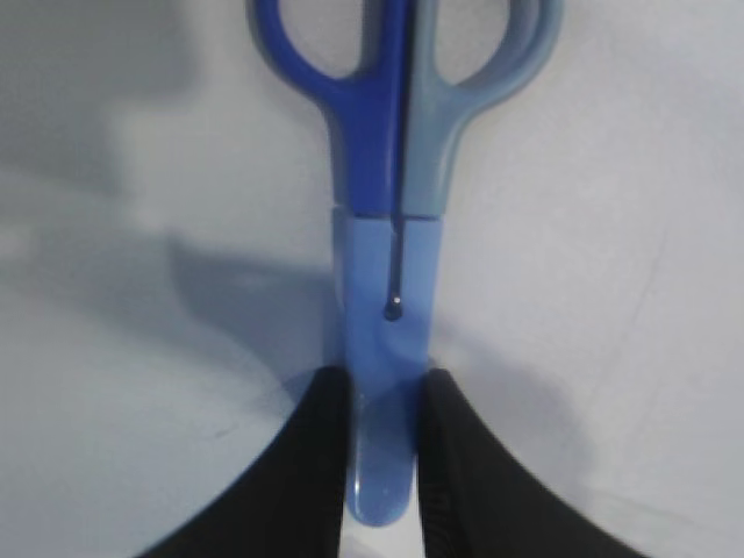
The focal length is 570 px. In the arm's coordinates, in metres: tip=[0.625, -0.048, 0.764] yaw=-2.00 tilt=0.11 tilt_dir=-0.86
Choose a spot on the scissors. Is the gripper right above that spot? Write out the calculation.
Scissors: pixel (395, 174)
Going straight down, the gripper lands at: (383, 410)
Error right in the image ≈ 0.001 m
Error up in the image ≈ 0.050 m
Image right, in the arm's axes = (cos(yaw), sin(yaw)) = (cos(-2.00), sin(-2.00)) = (-0.416, -0.909)
Image up, in the arm's axes = (-sin(yaw), cos(yaw)) = (0.909, -0.416)
Move = error right × image right + error up × image up = 0.001 × (-0.416, -0.909) + 0.050 × (0.909, -0.416) = (0.045, -0.022) m
New position = tip + move = (0.625, -0.048) + (0.045, -0.022) = (0.670, -0.070) m
Distance to move = √(0.045² + (-0.022)²) = 0.050 m
Lined up (within 0.02 m)? 0.050 ≥ 0.02, so no
